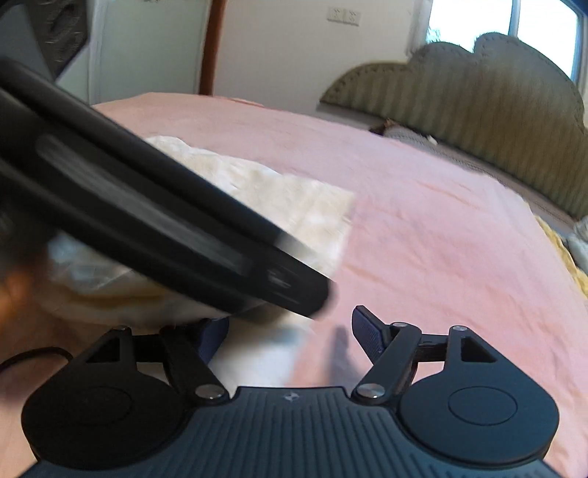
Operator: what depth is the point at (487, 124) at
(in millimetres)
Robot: approximately 1068 millimetres
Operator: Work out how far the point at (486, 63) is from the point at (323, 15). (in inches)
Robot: approximately 35.4 inches
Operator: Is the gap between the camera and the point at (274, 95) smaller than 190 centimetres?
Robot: yep
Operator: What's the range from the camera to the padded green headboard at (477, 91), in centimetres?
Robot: approximately 99.6 centimetres
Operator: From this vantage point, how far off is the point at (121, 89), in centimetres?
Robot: approximately 90.9 centimetres
